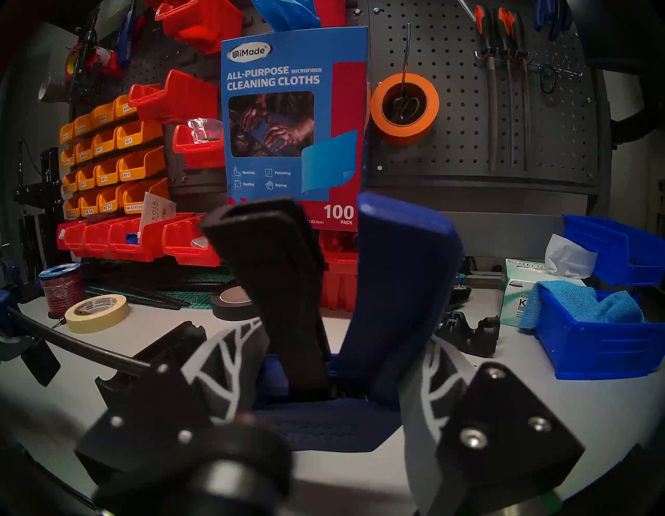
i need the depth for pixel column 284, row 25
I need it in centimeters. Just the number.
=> 28.5
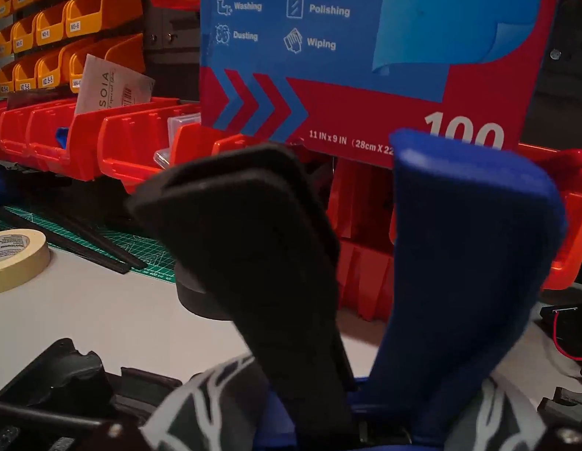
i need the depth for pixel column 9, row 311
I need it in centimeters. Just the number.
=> 31.3
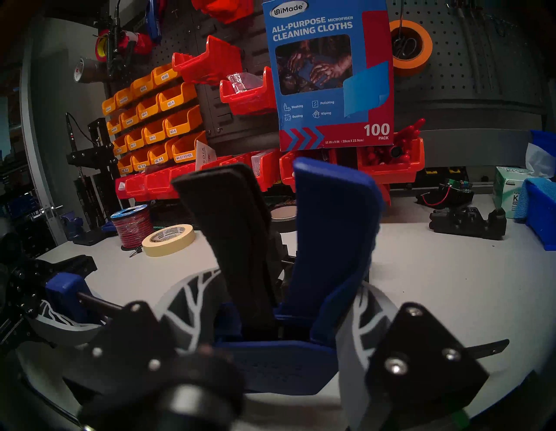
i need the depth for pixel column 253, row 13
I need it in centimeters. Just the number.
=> 45.4
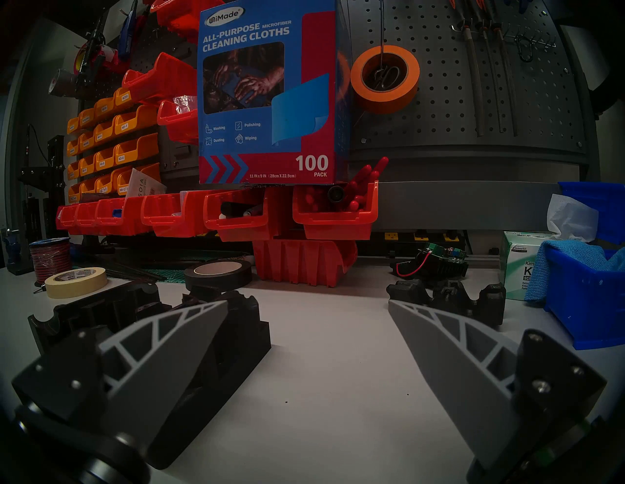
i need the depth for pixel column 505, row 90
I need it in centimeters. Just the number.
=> 33.1
